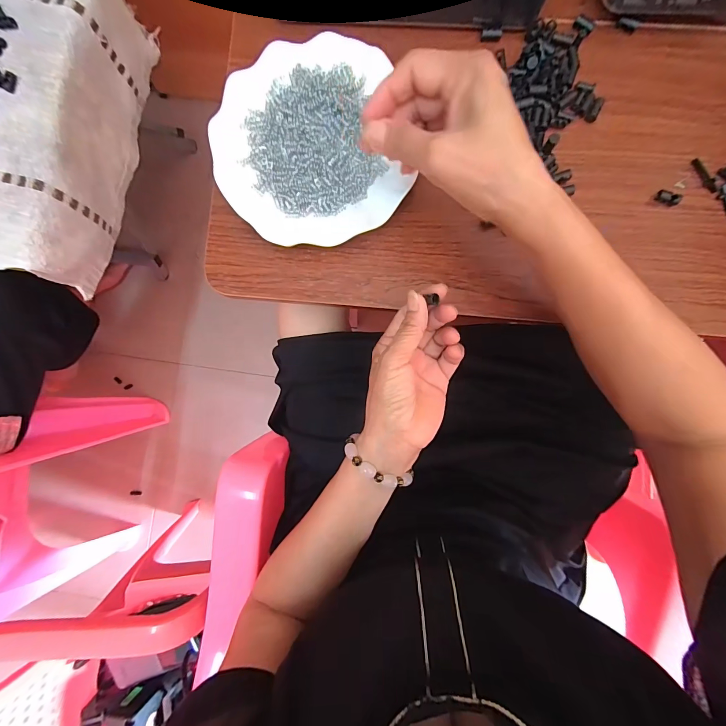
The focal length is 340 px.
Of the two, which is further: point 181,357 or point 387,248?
point 181,357

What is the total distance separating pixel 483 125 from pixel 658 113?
25.8 centimetres

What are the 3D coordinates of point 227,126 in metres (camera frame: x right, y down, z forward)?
(-0.123, -0.215, 0.308)

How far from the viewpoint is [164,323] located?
0.836m

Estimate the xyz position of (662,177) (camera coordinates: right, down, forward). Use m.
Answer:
(0.278, -0.172, 0.314)

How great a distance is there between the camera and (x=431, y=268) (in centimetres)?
31.7

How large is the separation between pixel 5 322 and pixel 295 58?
49.0 centimetres

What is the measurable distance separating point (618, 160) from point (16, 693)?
92.1 cm

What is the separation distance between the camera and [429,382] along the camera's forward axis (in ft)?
1.000

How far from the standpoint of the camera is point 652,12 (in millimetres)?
302

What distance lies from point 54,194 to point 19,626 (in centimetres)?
47.8

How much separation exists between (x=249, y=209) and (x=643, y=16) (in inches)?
15.63

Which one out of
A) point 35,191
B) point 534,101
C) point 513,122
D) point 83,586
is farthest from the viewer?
point 83,586

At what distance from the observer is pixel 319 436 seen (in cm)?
39.6

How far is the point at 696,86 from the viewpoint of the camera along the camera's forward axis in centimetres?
31.7

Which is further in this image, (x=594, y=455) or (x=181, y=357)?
(x=181, y=357)

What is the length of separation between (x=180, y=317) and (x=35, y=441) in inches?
14.94

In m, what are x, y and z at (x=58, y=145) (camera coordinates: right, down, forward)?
(-0.332, -0.237, 0.370)

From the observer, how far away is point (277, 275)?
0.321 meters

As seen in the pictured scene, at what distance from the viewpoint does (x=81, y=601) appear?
0.708 m

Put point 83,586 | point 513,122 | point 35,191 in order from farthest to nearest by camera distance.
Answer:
point 83,586
point 35,191
point 513,122

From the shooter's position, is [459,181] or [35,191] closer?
[459,181]

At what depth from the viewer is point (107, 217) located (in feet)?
1.458
